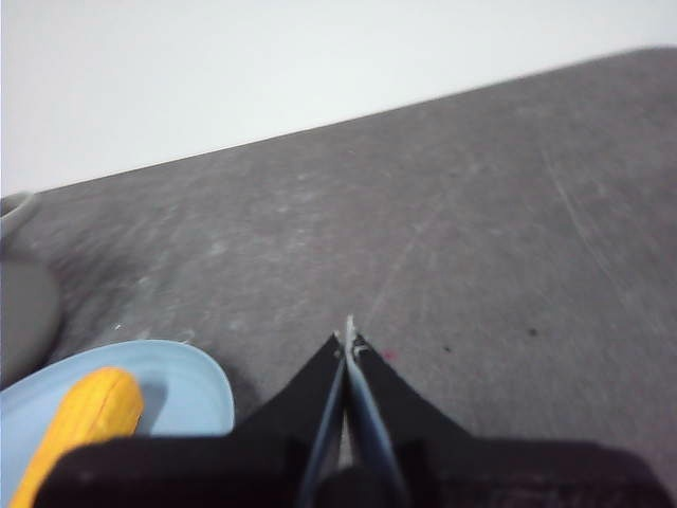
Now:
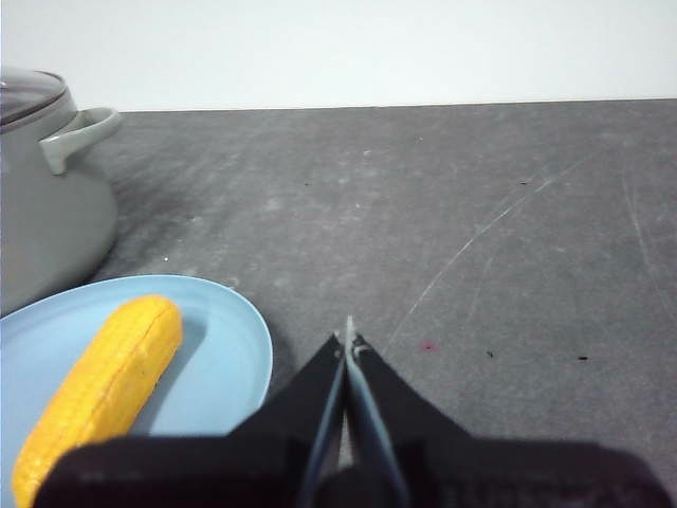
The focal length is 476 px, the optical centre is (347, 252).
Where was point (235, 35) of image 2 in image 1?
[150, 89]
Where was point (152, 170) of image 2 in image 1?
[92, 240]
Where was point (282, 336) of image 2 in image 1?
[245, 378]
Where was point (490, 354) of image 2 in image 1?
[446, 348]
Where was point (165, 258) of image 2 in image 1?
[117, 326]
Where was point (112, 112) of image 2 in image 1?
[28, 196]
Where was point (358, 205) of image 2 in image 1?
[300, 231]
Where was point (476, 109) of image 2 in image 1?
[399, 112]
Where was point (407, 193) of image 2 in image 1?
[346, 208]
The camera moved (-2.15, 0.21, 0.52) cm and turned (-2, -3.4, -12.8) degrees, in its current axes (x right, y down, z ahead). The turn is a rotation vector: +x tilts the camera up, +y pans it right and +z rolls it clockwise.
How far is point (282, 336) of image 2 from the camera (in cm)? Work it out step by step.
Same point in image 1: (245, 378)
Lens distortion: small
Corrected for the turn = (245, 378) rotated by (2, 3.4, 12.8) degrees = (252, 337)
Shift in x = 252 - 282 = -30 px
Pixels from centre = 252 - 347 = -95 px
Depth = (focal length · move right - pixels from centre · move ahead) / shift = (476 · (-2.15) - (-95) · 0.52) / (-30) = (-1023.4 - (-49.4)) / (-30) = -974 / (-30) = 32.5 cm
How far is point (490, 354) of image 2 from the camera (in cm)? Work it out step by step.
Same point in image 1: (446, 348)
Lens distortion: small
Corrected for the turn = (446, 348) rotated by (2, 3.4, 12.8) degrees = (453, 355)
Shift in x = 453 - 490 = -37 px
Pixels from centre = 453 - 347 = 106 px
Depth = (focal length · move right - pixels from centre · move ahead) / shift = (476 · (-2.15) - 106 · 0.52) / (-37) = (-1023.4 - 55.12) / (-37) = -1078.52 / (-37) = 29.1 cm
